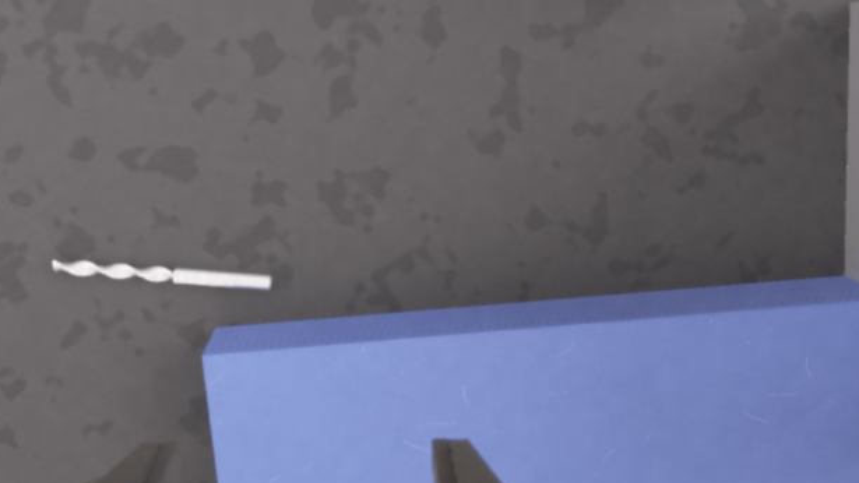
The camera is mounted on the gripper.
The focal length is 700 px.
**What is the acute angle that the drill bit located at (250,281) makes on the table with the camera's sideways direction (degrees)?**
6

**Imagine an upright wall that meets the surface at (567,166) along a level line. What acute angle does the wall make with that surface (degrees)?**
90

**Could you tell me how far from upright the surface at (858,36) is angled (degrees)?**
0

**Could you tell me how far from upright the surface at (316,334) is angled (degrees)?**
0

